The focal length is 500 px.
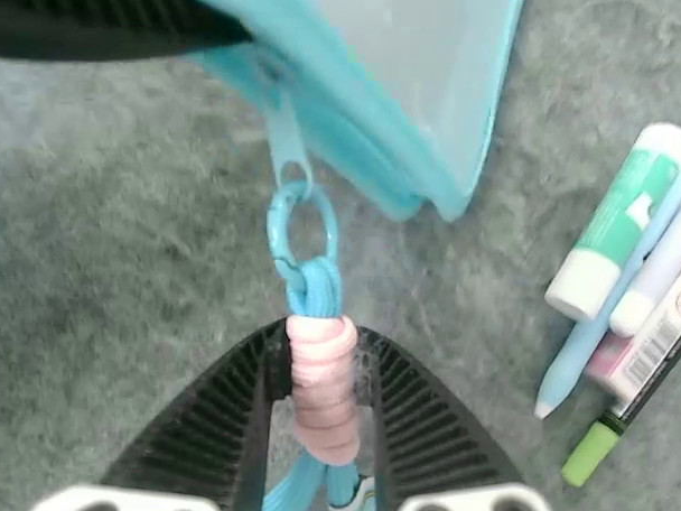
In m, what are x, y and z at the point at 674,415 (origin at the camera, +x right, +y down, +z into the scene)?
(0.139, 0.067, 0.206)

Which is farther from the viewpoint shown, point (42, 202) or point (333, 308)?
point (42, 202)

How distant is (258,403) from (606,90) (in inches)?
7.64

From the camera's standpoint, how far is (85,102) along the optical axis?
0.629 ft

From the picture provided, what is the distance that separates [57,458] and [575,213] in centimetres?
21.9

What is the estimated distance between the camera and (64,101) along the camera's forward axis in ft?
0.627

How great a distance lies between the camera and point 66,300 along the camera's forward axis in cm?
18.8

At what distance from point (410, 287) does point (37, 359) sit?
0.140 meters

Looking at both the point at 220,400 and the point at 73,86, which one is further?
the point at 73,86

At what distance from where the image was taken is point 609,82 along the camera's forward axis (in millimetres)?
210

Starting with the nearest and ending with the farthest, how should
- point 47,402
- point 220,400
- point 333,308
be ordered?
point 220,400 < point 333,308 < point 47,402

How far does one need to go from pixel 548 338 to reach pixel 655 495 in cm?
8.0

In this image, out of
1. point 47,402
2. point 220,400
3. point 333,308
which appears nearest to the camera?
point 220,400

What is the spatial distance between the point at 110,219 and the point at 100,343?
0.046 m

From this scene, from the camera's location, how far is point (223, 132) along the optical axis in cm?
19.5

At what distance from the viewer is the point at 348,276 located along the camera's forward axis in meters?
0.196

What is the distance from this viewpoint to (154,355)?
0.190 meters

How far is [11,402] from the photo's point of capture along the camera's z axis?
0.185 metres

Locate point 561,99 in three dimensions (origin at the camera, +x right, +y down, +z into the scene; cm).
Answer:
(9.1, -6.5, 20.7)

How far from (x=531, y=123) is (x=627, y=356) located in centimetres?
9.9

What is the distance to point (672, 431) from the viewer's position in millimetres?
205

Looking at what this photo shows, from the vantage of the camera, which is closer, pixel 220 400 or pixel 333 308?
pixel 220 400

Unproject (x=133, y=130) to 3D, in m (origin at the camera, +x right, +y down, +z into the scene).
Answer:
(-0.077, -0.047, 0.193)
